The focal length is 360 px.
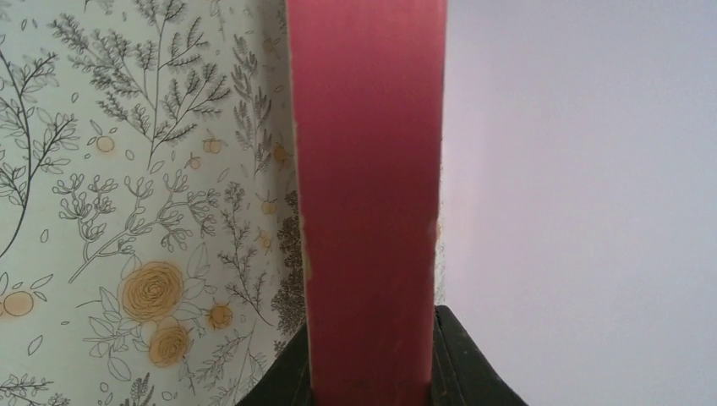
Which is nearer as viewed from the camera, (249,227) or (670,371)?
(249,227)

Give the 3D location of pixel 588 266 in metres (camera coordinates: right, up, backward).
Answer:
(0.297, -0.079, -0.467)

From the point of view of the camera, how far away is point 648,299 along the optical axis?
0.43m

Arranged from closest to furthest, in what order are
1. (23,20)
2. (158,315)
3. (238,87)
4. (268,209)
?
(23,20)
(158,315)
(238,87)
(268,209)

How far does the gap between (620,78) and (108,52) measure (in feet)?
1.65

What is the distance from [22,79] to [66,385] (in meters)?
0.17

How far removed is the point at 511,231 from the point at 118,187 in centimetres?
47.7

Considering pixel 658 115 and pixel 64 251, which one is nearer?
pixel 64 251

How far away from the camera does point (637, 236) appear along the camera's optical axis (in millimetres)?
430

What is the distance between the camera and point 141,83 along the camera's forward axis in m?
0.22

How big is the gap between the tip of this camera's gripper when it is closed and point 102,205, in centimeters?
19.5

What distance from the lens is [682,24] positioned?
0.38 m

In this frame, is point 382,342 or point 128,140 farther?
point 128,140

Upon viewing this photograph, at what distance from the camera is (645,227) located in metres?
0.42

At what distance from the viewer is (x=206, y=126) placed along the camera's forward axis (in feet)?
0.85

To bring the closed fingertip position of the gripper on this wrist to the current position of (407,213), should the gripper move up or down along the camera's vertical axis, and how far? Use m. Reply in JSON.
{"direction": "up", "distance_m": 0.033}

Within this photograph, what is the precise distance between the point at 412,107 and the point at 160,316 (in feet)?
0.82

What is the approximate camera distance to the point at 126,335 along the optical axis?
22.4 cm

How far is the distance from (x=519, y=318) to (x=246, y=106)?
1.556 ft

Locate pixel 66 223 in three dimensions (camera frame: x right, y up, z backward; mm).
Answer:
(-162, -10, -198)

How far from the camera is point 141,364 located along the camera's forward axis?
0.761ft

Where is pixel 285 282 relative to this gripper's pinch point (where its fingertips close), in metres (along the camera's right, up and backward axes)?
(-0.069, -0.034, -0.230)

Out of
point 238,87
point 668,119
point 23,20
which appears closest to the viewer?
point 23,20

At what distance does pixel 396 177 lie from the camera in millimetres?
53

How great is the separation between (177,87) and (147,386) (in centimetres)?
19.8

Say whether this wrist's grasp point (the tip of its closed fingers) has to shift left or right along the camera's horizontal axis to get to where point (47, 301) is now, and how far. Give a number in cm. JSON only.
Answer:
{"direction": "left", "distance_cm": 17.0}

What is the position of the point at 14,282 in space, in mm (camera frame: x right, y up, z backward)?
(-176, -39, -183)
